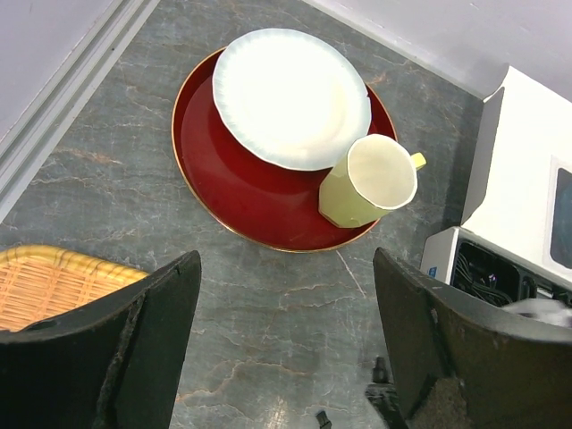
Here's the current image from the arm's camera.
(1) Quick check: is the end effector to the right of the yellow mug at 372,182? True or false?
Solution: false
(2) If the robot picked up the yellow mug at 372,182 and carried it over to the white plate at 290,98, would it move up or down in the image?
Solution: up
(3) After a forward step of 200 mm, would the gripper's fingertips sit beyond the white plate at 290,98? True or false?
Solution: false
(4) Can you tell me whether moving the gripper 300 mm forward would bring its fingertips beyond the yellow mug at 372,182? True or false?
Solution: true
